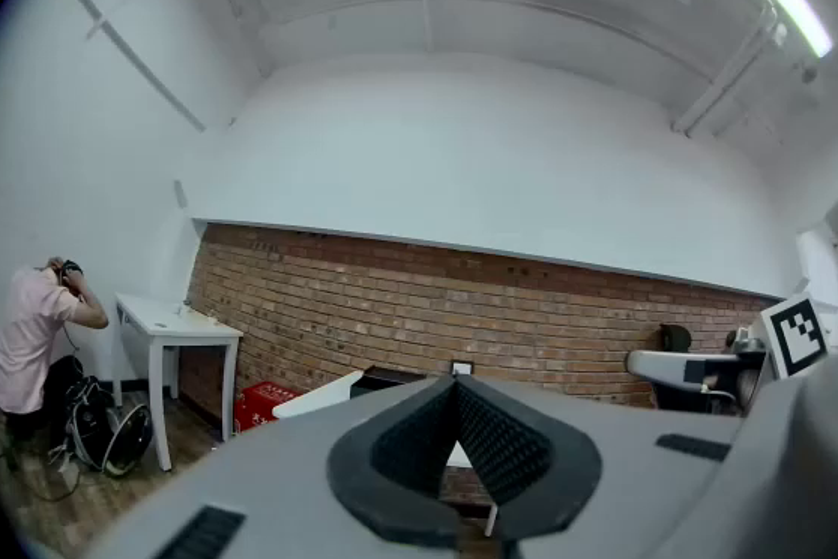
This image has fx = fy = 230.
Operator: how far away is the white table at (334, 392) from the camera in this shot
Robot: 0.697 m.
